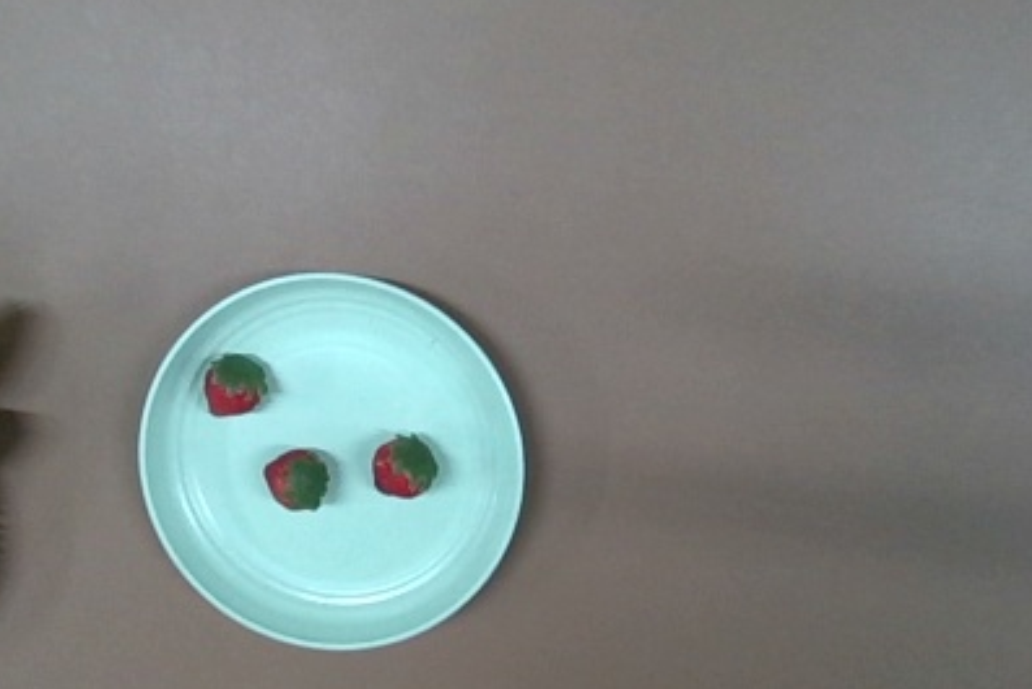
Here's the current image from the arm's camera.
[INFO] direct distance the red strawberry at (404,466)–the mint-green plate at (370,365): 58mm
